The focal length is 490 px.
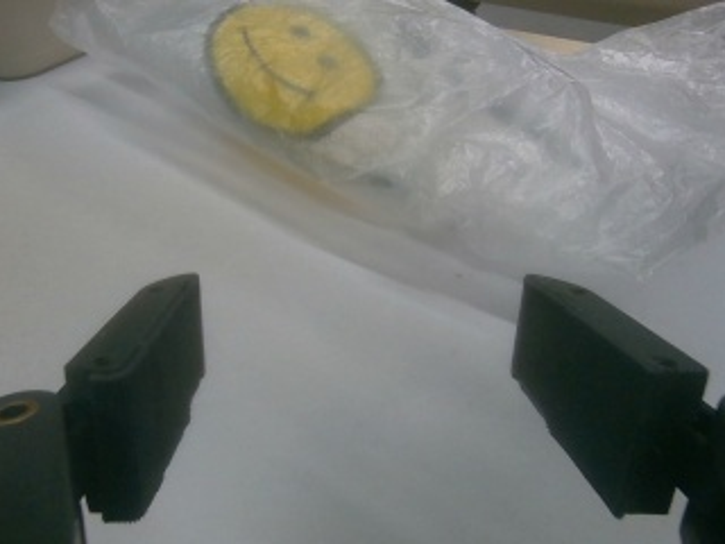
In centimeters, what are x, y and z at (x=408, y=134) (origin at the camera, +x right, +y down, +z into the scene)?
(2.2, -6.8, 24.7)

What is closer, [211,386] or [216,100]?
[211,386]

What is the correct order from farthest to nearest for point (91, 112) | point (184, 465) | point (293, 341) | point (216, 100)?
point (91, 112) → point (216, 100) → point (293, 341) → point (184, 465)

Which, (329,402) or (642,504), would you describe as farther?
(329,402)

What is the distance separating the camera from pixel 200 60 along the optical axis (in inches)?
10.82

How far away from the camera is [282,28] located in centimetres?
27.0

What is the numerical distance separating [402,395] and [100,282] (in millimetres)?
146

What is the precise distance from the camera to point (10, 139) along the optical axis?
302mm

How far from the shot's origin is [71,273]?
0.221 metres

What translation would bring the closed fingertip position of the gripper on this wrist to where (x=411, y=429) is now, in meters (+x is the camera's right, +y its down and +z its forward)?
(0.019, 0.050, 0.065)

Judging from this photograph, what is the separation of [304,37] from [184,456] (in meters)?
0.220

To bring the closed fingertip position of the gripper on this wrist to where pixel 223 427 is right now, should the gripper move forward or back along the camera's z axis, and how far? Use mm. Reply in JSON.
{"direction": "forward", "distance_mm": 60}

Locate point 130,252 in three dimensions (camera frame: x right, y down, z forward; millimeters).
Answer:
(-115, -9, 233)

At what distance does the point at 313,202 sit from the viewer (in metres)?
0.266

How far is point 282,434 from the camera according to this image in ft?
0.567

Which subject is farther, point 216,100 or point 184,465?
point 216,100

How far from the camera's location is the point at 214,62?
0.271 metres

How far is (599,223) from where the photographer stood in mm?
233

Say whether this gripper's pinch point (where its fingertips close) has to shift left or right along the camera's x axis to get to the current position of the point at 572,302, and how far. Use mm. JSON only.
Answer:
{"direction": "right", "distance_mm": 38}

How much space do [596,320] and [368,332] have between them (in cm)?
13.1

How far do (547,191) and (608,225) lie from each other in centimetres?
3.1

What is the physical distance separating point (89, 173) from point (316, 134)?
141 millimetres

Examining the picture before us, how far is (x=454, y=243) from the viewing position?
0.813ft

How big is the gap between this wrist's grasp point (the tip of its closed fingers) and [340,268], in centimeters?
12.0

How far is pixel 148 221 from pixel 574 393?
0.227 metres

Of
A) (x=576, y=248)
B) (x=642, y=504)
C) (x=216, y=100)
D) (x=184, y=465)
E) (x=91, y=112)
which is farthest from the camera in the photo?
(x=91, y=112)

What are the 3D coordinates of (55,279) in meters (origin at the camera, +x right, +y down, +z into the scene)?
(-0.144, 0.004, 0.218)
